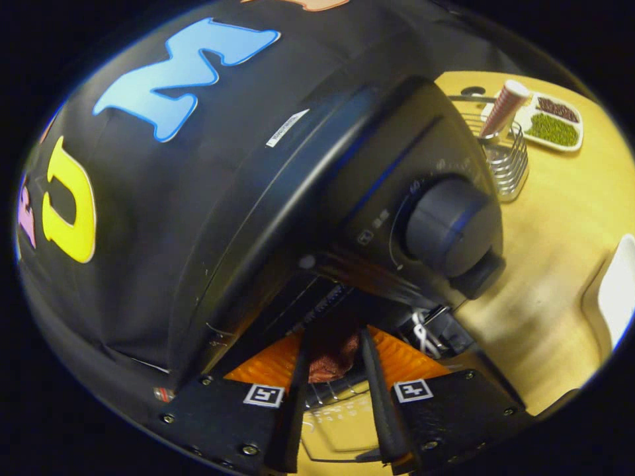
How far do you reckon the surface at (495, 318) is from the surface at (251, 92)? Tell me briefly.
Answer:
48.8 centimetres
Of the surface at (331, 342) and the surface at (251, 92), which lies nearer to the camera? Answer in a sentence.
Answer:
It looks like the surface at (331, 342) is nearer.
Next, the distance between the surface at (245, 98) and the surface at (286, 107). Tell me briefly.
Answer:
Approximately 7.8 centimetres.
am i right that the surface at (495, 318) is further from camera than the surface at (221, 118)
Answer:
No.
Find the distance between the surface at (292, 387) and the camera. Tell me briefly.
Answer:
Maybe 7.0 centimetres.
